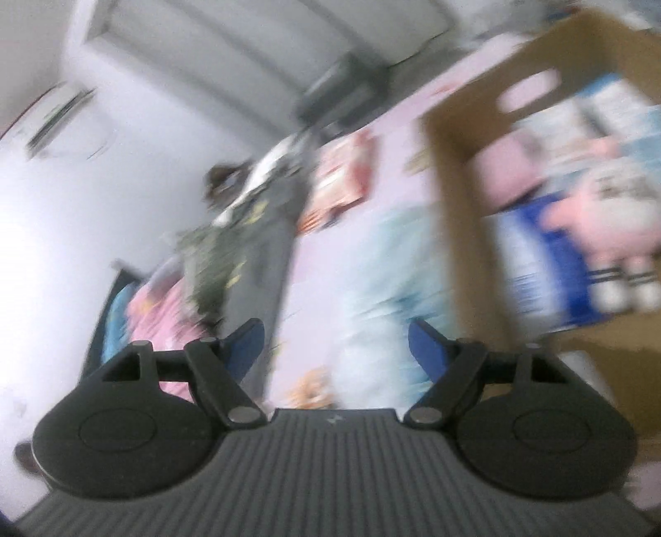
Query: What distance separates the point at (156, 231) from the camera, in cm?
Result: Approximately 248.5 centimeters.
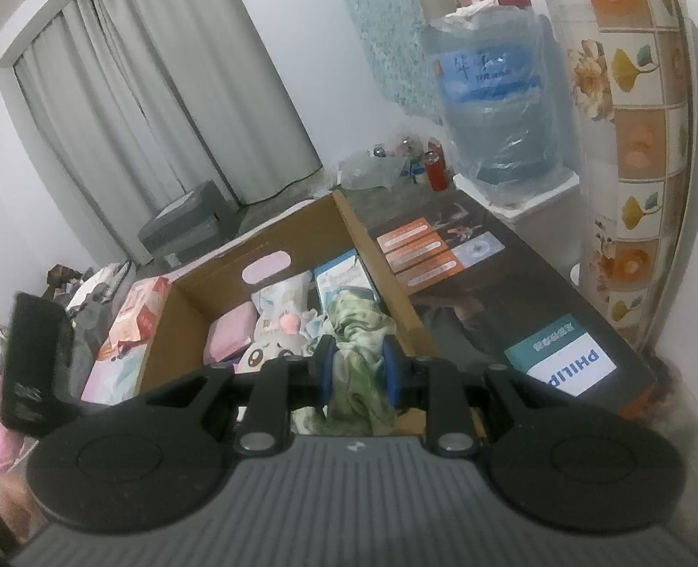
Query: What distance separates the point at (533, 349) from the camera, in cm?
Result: Approximately 33.9 centimeters.
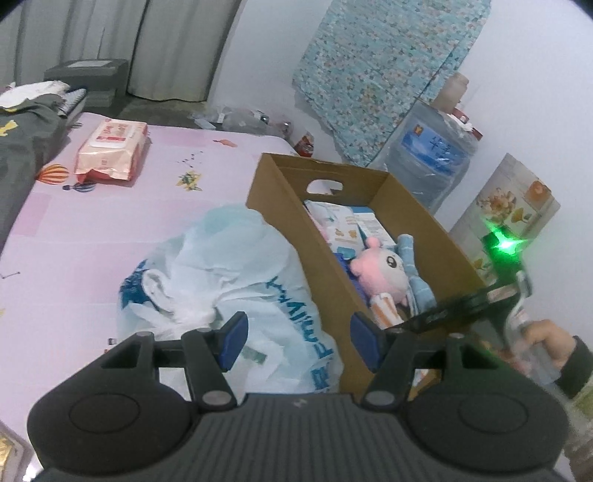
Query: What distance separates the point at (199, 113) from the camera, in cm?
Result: Approximately 189.3 centimeters.
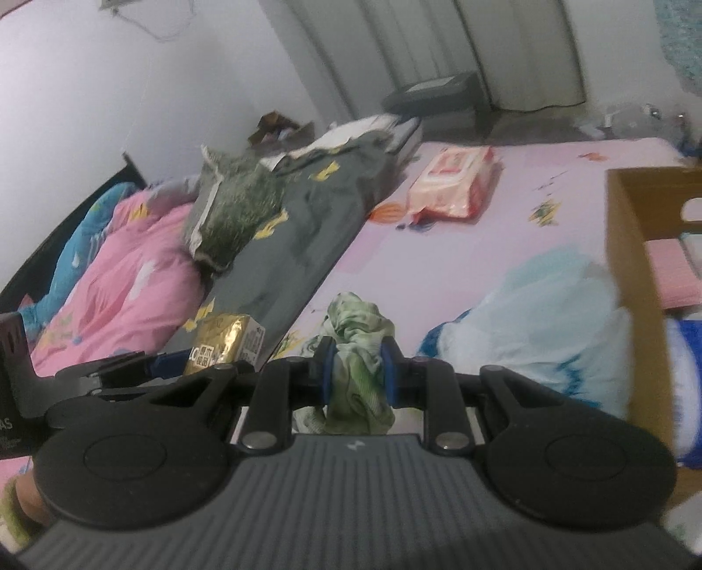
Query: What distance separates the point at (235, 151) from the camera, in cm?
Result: Approximately 266.6 centimeters.
